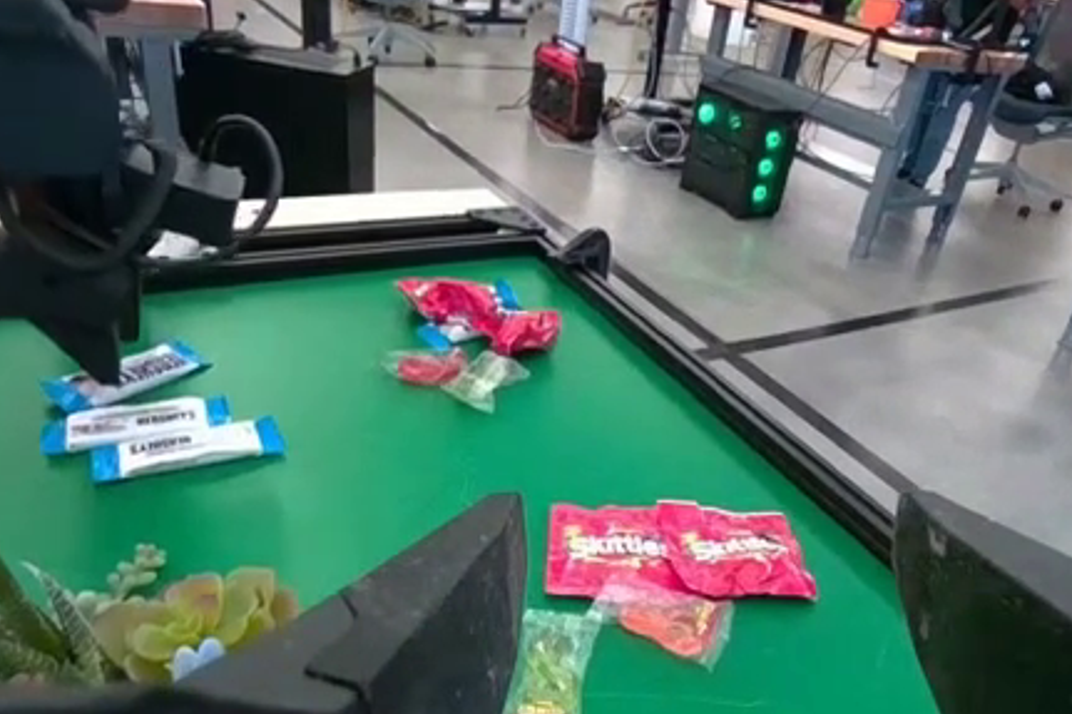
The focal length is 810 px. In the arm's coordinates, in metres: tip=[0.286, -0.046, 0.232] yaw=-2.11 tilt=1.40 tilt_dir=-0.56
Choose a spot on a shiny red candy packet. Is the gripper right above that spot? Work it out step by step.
Shiny red candy packet: pixel (732, 551)
Where the gripper would land: below the picture
Gap right in the picture ~ 0.075 m
Gap up in the picture ~ 0.264 m
Picture right, in the arm's axes = (cos(yaw), sin(yaw)) = (cos(-2.11), sin(-2.11)) = (-0.513, -0.858)
Picture up, in the arm's axes = (-sin(yaw), cos(yaw)) = (0.858, -0.513)
Move = gap right * picture right + gap up * picture up = 0.075 * (-0.513, -0.858) + 0.264 * (0.858, -0.513) = (0.188, -0.200) m
New position = tip + move = (0.286, -0.046) + (0.188, -0.200) = (0.474, -0.246) m
Length of the move = sqrt(0.188**2 + (-0.200)**2) = 0.274 m
Lined up (within 0.02 m)? 0.274 >= 0.02, so no
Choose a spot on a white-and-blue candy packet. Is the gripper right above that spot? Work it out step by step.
White-and-blue candy packet: pixel (235, 441)
Where the gripper would land: below the picture
Gap right in the picture ~ -0.219 m
Gap up in the picture ~ 0.311 m
Picture right, in the arm's axes = (cos(yaw), sin(yaw)) = (cos(-2.11), sin(-2.11)) = (-0.513, -0.858)
Picture up, in the arm's axes = (-sin(yaw), cos(yaw)) = (0.858, -0.513)
Move = gap right * picture right + gap up * picture up = -0.219 * (-0.513, -0.858) + 0.311 * (0.858, -0.513) = (0.379, 0.028) m
New position = tip + move = (0.286, -0.046) + (0.379, 0.028) = (0.665, -0.018) m
Length of the move = sqrt(0.379**2 + 0.028**2) = 0.380 m
Lined up (within 0.02 m)? 0.380 >= 0.02, so no
